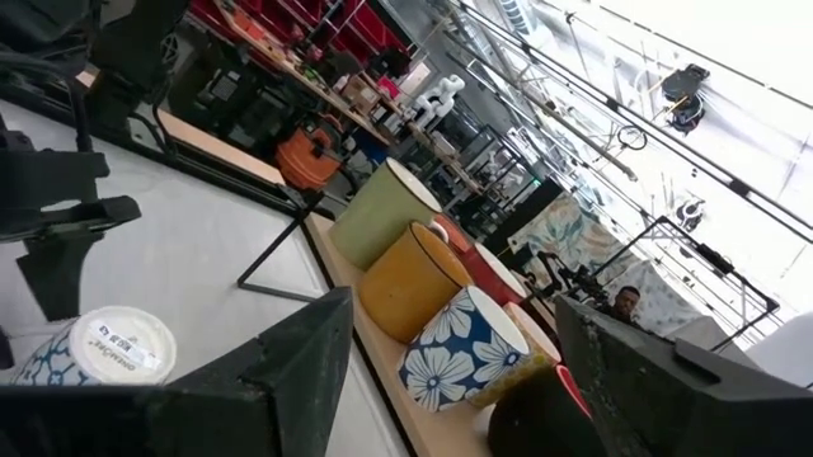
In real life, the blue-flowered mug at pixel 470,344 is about 11.4 centimetres long.
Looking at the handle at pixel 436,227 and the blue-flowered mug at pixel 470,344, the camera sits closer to the blue-flowered mug.
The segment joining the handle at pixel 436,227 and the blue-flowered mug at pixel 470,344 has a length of 18.3 centimetres.
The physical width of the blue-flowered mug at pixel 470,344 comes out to 7.2 centimetres.
